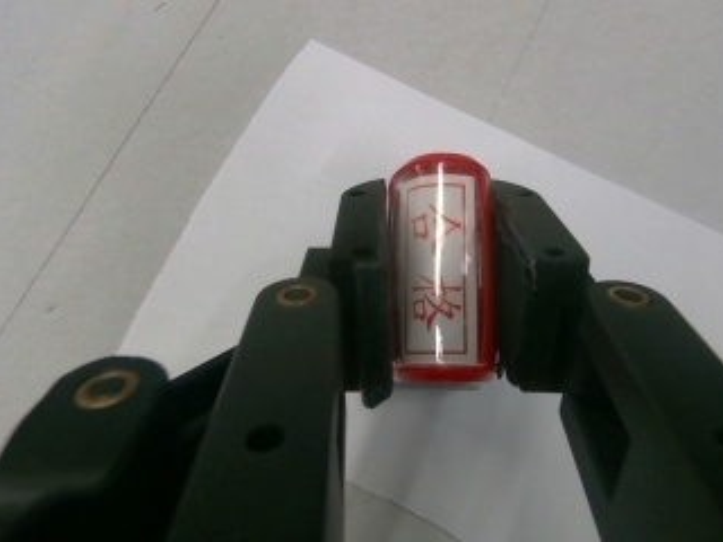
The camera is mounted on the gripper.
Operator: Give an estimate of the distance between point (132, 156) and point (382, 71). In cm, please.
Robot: 7.6cm
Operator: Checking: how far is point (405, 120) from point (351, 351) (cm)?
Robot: 7.9cm
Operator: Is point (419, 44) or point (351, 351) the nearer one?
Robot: point (351, 351)
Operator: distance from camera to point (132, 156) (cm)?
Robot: 14.4cm
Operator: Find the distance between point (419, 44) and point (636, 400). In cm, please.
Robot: 12.3cm
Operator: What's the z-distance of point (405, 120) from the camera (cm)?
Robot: 14.1cm
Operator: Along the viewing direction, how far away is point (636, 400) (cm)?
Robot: 5.9cm
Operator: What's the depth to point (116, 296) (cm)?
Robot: 13.6cm
